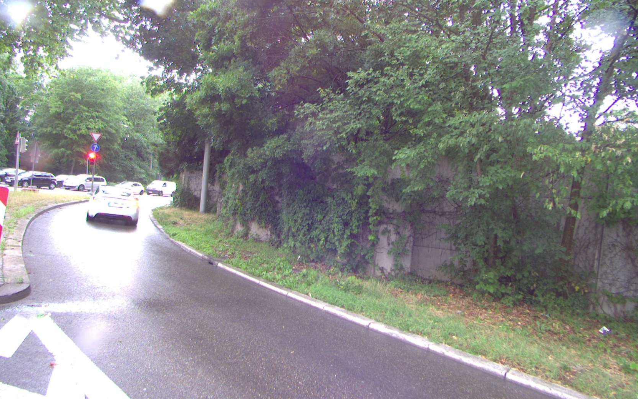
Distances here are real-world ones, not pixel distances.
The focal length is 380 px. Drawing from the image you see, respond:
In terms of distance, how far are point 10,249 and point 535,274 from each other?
10.1m

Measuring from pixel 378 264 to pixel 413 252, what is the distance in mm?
911

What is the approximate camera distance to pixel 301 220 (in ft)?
32.9

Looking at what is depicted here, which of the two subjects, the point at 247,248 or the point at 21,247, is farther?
the point at 247,248

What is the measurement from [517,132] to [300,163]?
501 centimetres

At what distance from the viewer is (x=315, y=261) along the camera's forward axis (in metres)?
10.1

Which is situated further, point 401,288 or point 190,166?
point 190,166

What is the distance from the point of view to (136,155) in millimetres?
74146

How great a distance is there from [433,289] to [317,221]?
3.29m

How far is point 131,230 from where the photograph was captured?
46.2 feet

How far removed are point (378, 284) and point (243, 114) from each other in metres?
5.32

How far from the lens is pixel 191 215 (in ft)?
65.6

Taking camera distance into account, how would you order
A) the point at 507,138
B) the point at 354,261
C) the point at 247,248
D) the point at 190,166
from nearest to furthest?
the point at 507,138 → the point at 354,261 → the point at 247,248 → the point at 190,166

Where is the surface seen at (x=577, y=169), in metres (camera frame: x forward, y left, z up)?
(5.12, -3.41, 0.38)

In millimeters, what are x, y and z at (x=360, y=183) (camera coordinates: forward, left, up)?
(8786, -958, 342)

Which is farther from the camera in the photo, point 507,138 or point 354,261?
point 354,261

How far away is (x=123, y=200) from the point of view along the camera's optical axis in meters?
14.6

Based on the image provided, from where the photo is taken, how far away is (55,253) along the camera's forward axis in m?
7.69

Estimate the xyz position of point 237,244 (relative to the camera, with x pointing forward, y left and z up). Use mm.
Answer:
(11861, 2587, -1378)

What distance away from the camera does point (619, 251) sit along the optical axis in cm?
744

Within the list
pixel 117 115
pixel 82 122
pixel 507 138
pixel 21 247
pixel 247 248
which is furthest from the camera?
pixel 117 115

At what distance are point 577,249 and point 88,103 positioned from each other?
62.4 meters

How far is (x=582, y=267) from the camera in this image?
26.0ft
